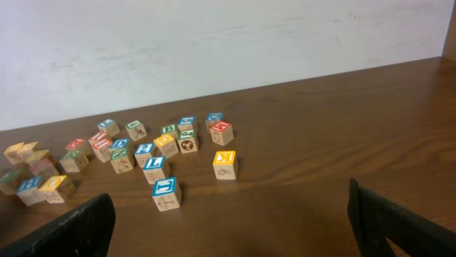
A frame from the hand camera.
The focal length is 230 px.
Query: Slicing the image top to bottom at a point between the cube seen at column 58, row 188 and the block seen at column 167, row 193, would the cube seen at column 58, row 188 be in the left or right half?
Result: Left.
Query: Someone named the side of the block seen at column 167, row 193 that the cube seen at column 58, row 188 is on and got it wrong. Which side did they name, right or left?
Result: Right.
